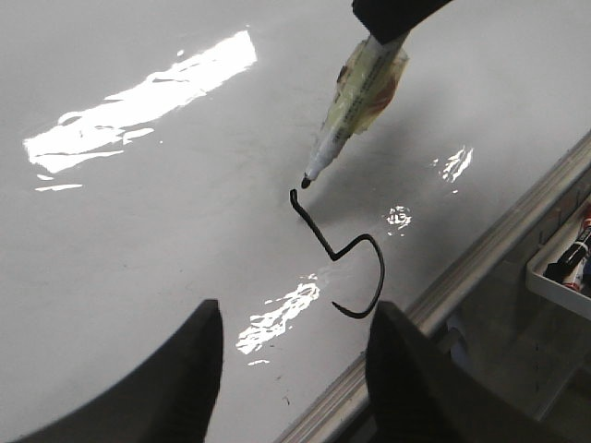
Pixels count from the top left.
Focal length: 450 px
Operator: How far does the point at (416,149) lie from the point of view of this shot (centimetres)?
Robot: about 31.1 cm
Operator: the depth at the point at (70,241) (centimetres)?
Robot: about 22.8 cm
Operator: Distance of the point at (26,19) from the lens (centimetres)?
Robot: about 25.3 cm
Operator: Estimate depth: the point at (366,196). Answer in centimetres.
Robot: about 28.8 cm
Operator: Camera distance of the point at (572,279) (centimetres)?
Robot: about 44.5 cm
Operator: Where along the depth axis is the point at (239,213), counting from the camera (centimetres)?
Robot: about 25.9 cm
Operator: Give the 3D distance separating the point at (572,279) and the point at (239,213). Answer in centimetres.
Robot: about 35.9 cm
